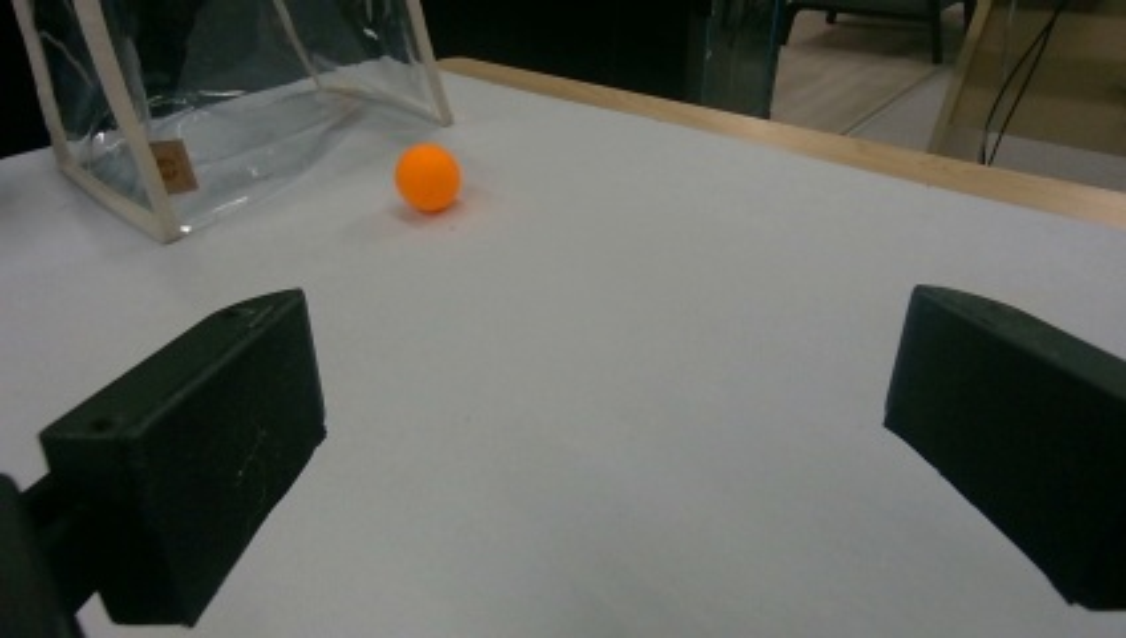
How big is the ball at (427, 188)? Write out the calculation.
Actual span ≈ 4.1 cm
Endpoints: (427, 144), (427, 213)
Apparent span = 213 - 144 = 69 px
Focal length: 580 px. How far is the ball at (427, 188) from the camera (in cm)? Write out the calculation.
Distance = focal length · actual span / apparent span = 580 · 4.1 / 69 = 34.5 cm
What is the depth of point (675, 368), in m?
0.244
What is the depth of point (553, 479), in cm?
20.4
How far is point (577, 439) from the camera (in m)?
0.217
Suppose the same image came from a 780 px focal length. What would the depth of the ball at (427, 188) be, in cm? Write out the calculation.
Distance = focal length · actual span / apparent span = 780 · 4.1 / 69 = 46.3 cm
